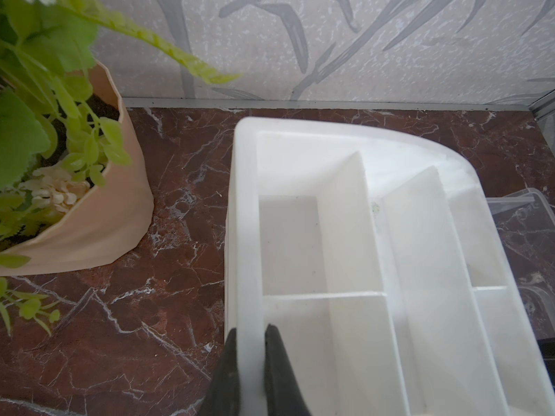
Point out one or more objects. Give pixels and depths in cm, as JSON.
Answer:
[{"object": "white organizer", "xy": [319, 151], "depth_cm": 12.6}]

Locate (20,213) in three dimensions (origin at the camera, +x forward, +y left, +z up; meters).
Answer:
(0.130, 0.161, -0.003)

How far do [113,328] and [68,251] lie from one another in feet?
0.519

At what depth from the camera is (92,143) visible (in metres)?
0.125

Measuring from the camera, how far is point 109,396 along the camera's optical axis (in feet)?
0.850

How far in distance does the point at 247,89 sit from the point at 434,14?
12.18 inches

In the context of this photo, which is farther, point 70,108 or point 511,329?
point 511,329

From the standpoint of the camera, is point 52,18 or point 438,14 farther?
point 438,14

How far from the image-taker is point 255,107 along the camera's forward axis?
43.3cm

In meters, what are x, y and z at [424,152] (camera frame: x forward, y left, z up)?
(0.144, -0.084, 0.030)

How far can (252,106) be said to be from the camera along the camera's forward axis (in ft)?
1.424

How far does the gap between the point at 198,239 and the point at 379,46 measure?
42.2 cm

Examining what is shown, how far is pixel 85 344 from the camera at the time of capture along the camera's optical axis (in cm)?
26.8

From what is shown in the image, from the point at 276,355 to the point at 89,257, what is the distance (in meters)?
0.230

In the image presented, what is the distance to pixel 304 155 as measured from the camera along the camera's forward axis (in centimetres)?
12.7

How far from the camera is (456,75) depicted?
1.650 feet

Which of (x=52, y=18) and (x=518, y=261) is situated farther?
(x=518, y=261)

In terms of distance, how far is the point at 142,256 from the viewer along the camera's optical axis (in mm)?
312
